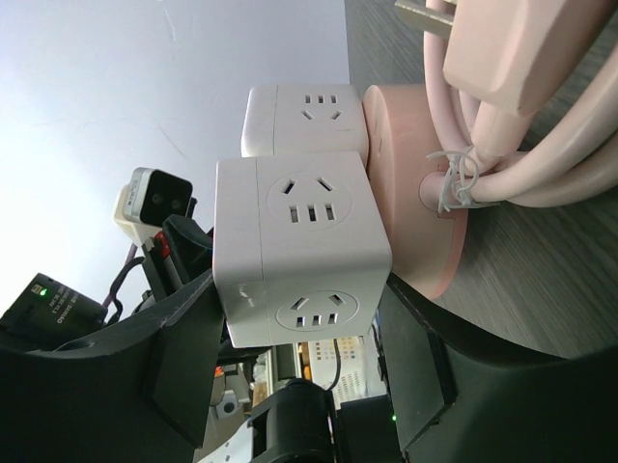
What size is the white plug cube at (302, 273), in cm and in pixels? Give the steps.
Actual size ≈ 7.3 cm
Edge pixels: (295, 156), (307, 340)
Size in the image = √((307 − 295)² + (340 − 156)²) = 184 px
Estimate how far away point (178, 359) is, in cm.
8.5
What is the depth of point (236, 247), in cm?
12.1
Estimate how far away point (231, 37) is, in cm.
38.7
